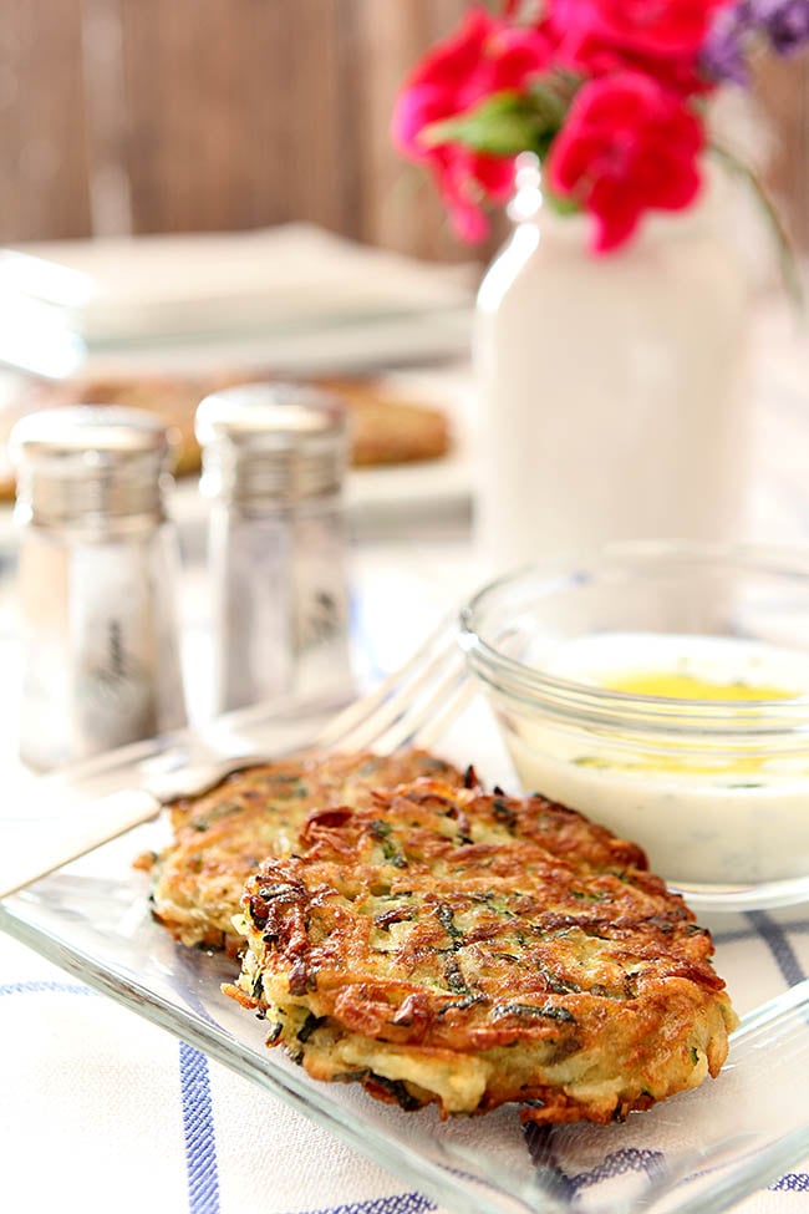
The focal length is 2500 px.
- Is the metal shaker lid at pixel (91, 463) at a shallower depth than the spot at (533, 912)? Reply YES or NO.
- NO.
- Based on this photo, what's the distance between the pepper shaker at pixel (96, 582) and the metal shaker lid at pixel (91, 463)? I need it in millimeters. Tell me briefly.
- Just about 32 millimeters.
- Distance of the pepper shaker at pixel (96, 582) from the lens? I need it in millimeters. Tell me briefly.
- Close to 637 millimeters.
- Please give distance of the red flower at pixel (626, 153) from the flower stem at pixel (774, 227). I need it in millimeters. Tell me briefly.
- My estimate is 55 millimeters.
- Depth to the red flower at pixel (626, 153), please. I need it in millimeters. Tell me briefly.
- It's about 689 millimeters away.
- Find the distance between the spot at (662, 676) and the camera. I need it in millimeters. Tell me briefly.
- 609 millimeters or so.
